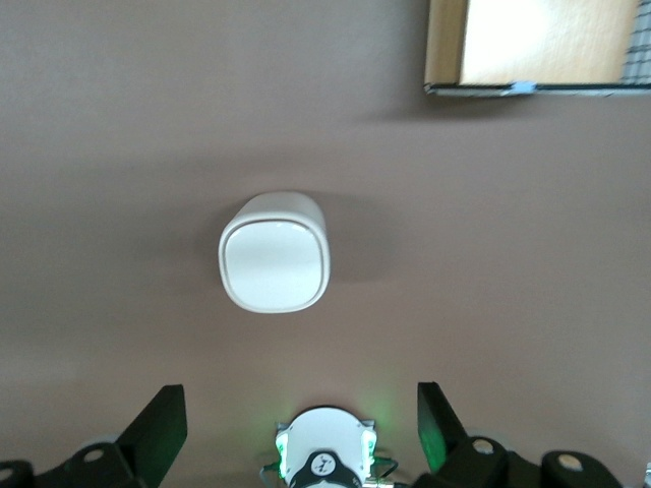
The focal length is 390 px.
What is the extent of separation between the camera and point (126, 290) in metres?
0.639

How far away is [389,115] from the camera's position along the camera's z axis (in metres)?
0.544

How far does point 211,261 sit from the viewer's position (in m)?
0.622

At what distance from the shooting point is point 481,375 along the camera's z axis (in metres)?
0.703

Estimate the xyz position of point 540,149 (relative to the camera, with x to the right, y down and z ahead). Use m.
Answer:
(0.304, -0.137, 0.561)

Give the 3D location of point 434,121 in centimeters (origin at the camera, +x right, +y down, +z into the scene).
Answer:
(14.7, -17.3, 54.7)

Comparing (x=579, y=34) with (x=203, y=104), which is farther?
(x=203, y=104)

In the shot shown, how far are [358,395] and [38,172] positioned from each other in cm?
63.3

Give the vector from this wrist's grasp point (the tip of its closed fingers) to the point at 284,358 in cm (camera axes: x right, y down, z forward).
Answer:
(-7.0, 14.6, 53.3)

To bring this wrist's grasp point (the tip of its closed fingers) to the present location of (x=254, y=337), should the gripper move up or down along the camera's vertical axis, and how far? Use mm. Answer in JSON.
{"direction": "down", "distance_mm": 105}

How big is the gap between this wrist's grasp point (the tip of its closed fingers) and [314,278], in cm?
32.6

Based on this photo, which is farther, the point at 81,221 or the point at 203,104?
the point at 81,221

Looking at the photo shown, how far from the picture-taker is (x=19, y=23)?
50.1cm

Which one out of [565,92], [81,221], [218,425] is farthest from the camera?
[218,425]

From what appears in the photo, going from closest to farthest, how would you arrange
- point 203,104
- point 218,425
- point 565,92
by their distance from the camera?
point 565,92 → point 203,104 → point 218,425

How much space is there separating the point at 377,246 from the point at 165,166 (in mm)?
338

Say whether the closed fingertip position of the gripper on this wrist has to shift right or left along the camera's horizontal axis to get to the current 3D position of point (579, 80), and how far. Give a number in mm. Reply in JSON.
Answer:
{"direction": "right", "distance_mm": 253}

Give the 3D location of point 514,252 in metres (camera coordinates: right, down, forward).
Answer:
(0.292, 0.012, 0.618)

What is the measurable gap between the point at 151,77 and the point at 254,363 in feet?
1.573

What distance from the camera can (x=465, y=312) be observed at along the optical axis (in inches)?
25.85

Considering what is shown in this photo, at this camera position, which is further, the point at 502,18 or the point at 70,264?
the point at 70,264

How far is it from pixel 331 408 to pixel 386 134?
498mm

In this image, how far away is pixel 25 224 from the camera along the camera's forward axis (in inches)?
23.52

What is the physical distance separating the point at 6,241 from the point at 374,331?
60.6 centimetres

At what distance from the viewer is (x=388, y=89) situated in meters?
0.532

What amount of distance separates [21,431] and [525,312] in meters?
0.954

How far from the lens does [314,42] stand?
0.511m
